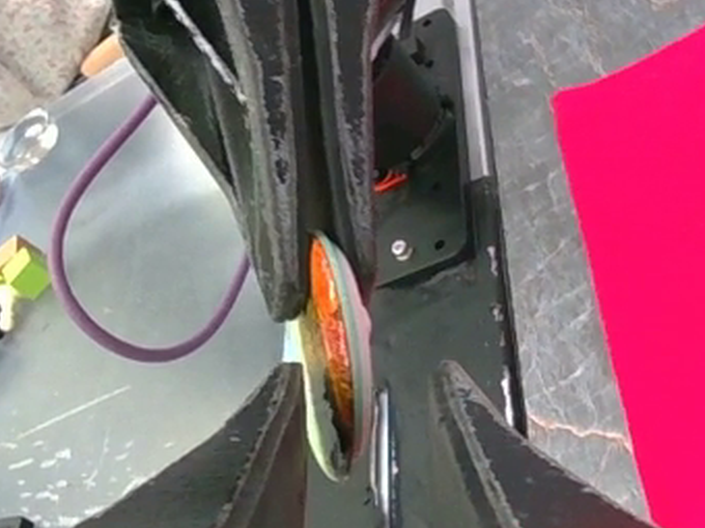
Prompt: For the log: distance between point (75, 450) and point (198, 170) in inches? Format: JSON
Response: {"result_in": 8.4}

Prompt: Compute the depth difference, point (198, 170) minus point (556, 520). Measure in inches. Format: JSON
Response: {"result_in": 22.2}

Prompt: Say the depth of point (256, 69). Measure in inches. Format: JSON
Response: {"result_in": 5.6}

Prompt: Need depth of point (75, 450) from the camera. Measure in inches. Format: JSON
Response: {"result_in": 21.6}

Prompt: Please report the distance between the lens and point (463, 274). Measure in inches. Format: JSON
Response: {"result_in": 17.3}

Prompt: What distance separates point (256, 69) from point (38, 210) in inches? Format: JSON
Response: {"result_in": 26.5}

